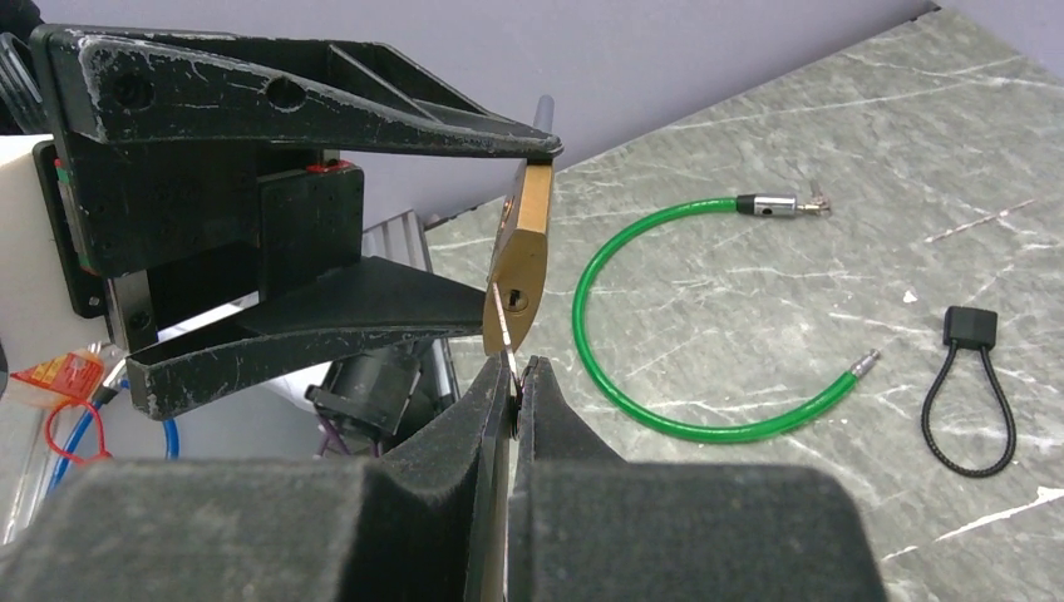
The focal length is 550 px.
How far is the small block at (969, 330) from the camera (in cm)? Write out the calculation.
True size ≈ 3.5 cm
Endpoints: (968, 349), (972, 308)
Size in pixels = sqrt((972 - 968)^2 + (349 - 308)^2) = 41 px
Depth = focal length * true size / size in pixels = 550 * 3.5 / 41 = 47.0 cm
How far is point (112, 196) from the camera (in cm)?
13.6
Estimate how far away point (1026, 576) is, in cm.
37.5
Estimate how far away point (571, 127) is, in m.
0.688
